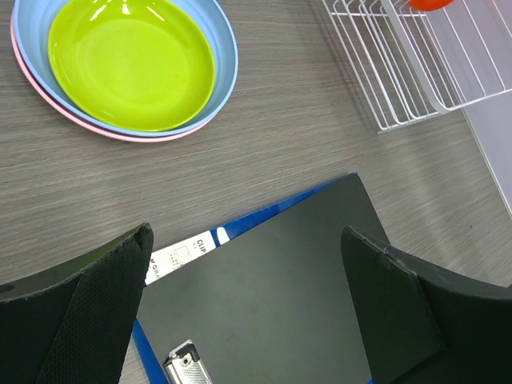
In a left-to-right mirrored copy of this picture, which half holds the lime green plate at pixel 132,60: left or right?
right
To tow the lime green plate at pixel 132,60 toward the nearer side edge of the picture, do you pull it right?
no
